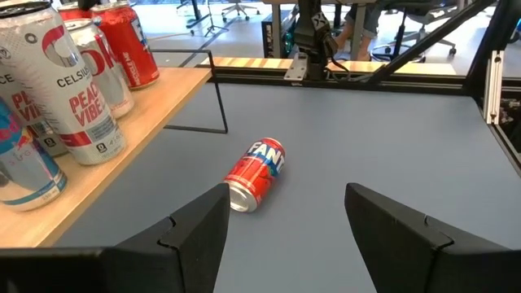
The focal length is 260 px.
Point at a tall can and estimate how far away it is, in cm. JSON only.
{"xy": [42, 59], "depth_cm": 21.4}
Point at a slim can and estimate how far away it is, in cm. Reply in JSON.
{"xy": [15, 97], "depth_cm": 25.5}
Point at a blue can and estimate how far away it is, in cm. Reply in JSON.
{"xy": [33, 179], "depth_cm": 23.4}
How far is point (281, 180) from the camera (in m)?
0.44
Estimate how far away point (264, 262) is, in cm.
33.5
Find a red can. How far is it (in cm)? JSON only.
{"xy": [254, 173], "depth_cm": 38.3}
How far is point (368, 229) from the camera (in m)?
0.09
